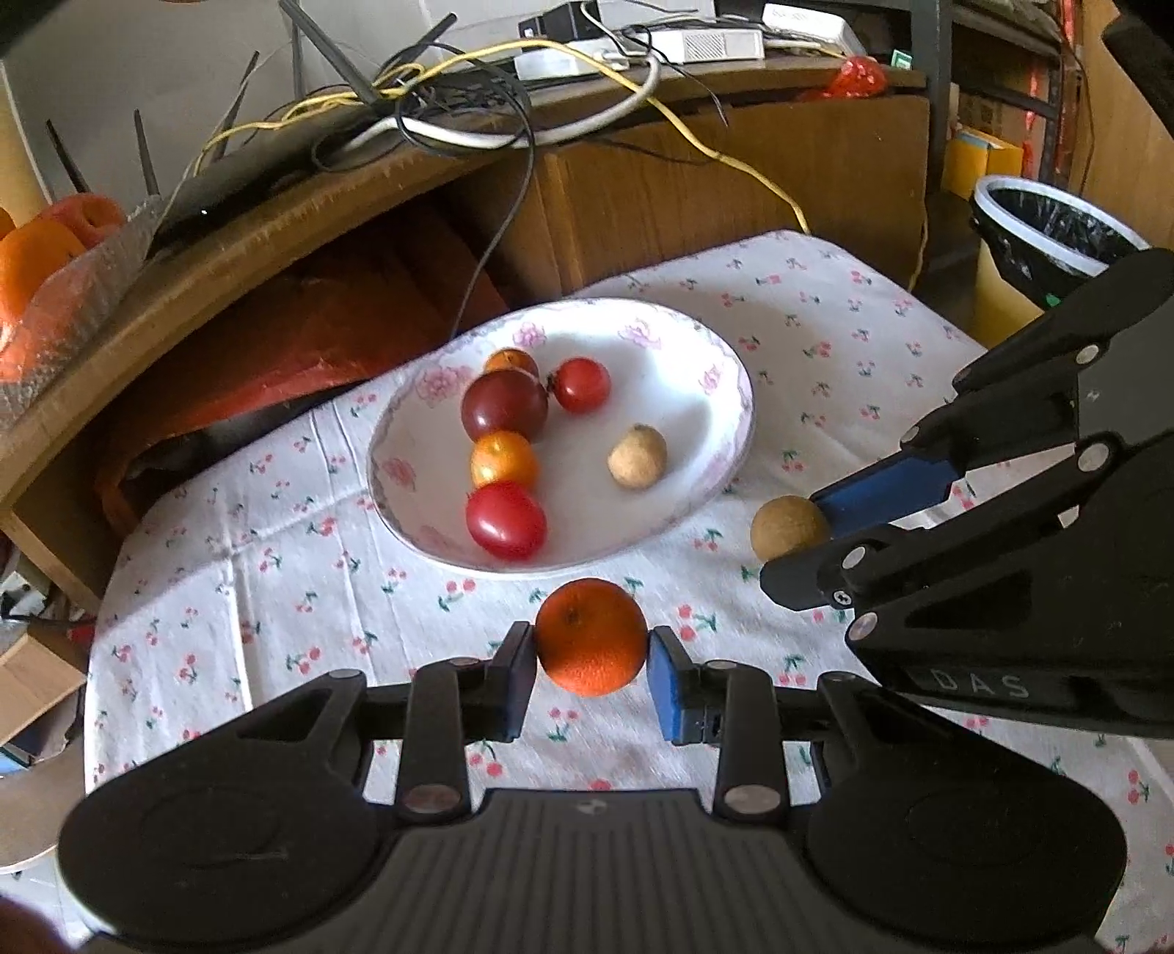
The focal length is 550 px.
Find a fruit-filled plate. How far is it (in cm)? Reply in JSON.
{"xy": [715, 382], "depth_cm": 25.2}
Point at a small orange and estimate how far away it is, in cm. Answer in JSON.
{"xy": [591, 637], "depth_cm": 14.4}
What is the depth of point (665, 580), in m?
0.218
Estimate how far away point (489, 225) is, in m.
0.445
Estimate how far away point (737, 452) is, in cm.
20.8
